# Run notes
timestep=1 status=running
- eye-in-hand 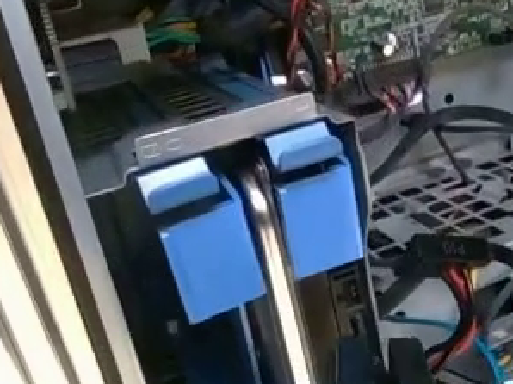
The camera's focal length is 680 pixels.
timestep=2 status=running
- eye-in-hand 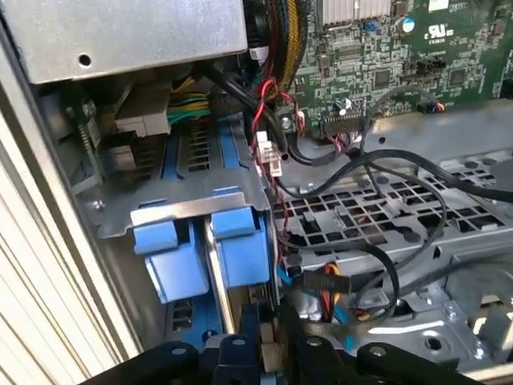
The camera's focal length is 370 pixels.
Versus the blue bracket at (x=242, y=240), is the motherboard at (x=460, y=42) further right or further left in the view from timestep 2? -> right
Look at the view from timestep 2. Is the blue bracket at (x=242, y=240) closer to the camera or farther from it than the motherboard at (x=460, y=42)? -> closer
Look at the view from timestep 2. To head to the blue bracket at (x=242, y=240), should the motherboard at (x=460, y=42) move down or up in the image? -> down
